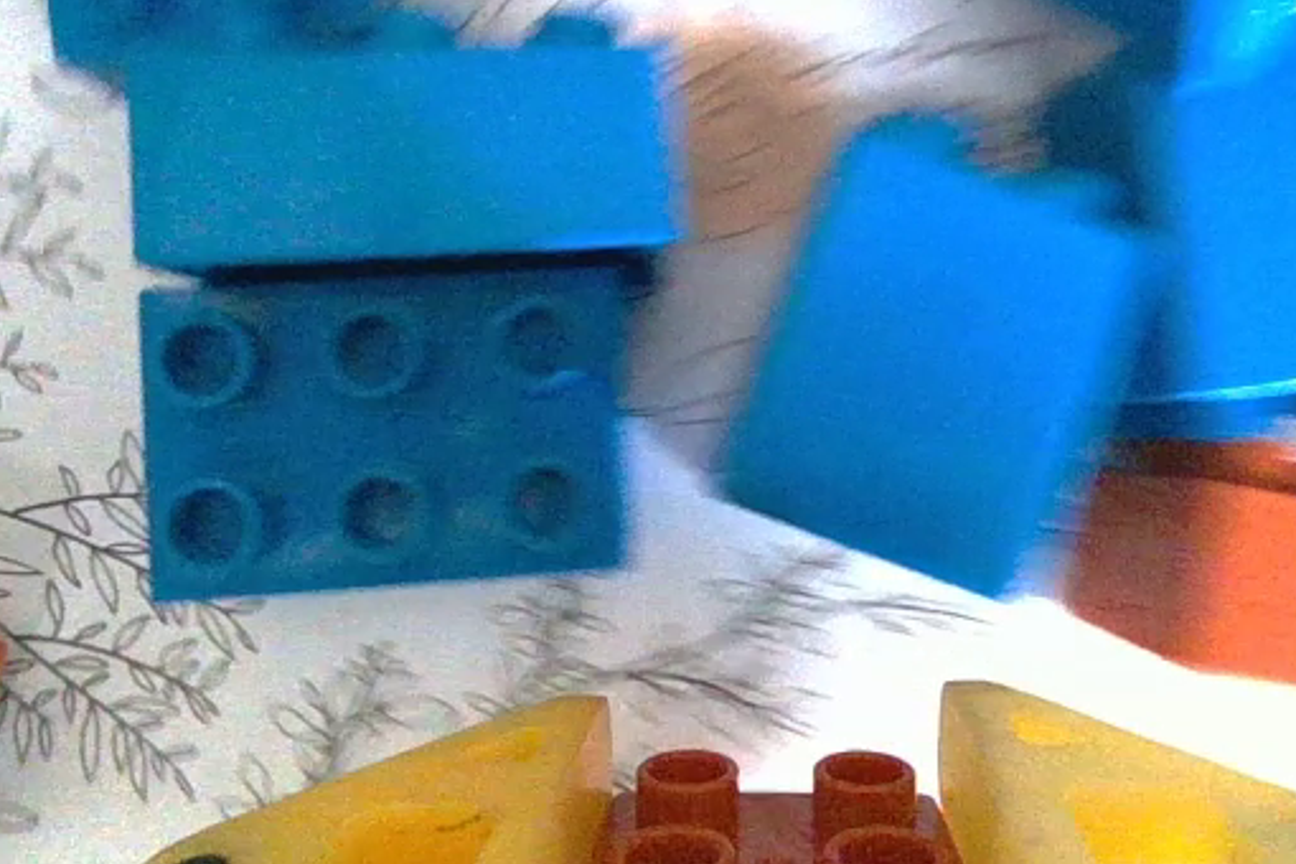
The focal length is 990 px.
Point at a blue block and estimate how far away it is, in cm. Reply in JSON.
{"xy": [944, 369], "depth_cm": 9.4}
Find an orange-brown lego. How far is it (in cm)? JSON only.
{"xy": [1248, 580], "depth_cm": 9.7}
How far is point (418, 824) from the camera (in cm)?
7.2
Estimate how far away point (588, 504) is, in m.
0.10
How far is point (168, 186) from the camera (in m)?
0.09
